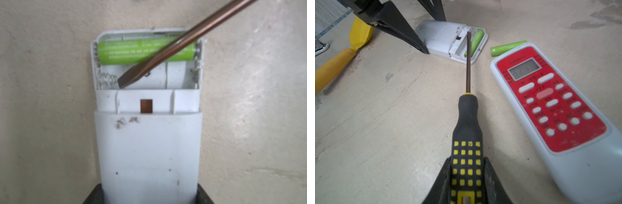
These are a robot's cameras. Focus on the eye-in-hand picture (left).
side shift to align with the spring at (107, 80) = left by 1.9 cm
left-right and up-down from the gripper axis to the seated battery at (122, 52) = left by 1.0 cm and up by 7.8 cm
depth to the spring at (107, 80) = 7.5 cm
